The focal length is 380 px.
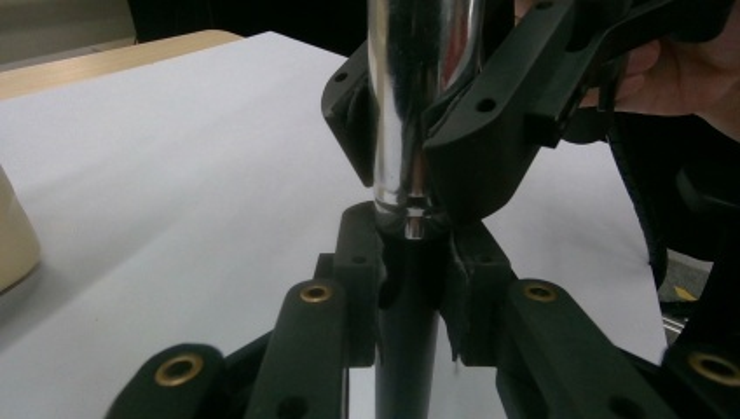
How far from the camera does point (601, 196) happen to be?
342 mm

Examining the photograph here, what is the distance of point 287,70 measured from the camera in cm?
44.1

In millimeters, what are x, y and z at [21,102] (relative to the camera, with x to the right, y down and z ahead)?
(-275, -85, 296)

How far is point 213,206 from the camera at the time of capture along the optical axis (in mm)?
245

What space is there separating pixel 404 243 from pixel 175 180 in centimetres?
22.7

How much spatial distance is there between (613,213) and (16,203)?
0.396 m

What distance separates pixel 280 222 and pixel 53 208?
5.11 inches

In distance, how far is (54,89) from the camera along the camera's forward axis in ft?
1.043

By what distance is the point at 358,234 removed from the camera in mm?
84

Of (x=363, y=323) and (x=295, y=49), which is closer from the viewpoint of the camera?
(x=363, y=323)

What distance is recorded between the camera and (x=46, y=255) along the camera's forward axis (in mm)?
194

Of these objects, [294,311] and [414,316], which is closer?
[294,311]

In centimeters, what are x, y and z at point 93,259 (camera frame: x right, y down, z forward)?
(-14.7, 2.6, 19.8)

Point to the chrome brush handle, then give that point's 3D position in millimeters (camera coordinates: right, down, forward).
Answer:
[411,105], at (7, -18, 66)

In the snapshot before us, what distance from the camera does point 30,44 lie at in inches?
48.37

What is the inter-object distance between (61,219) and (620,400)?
26.8 cm

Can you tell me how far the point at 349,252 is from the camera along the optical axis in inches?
3.06

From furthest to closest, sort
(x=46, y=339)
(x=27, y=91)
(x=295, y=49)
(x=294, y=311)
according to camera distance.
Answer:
(x=295, y=49) > (x=27, y=91) > (x=46, y=339) > (x=294, y=311)
